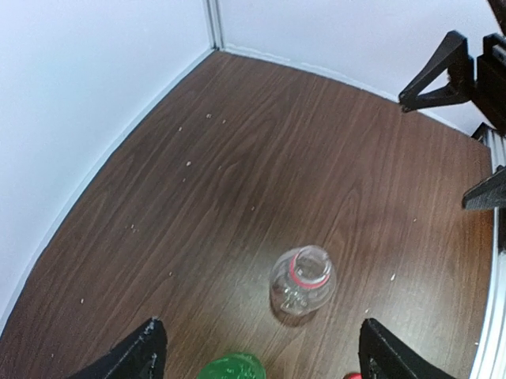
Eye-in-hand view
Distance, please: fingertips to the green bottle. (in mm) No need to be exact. 138 mm
